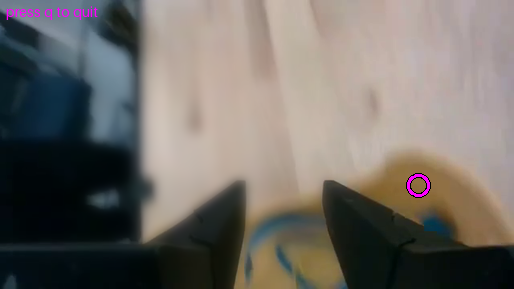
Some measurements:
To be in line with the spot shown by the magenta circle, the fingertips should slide 0.10 m right.
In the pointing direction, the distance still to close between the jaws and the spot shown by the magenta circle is 0.06 m.
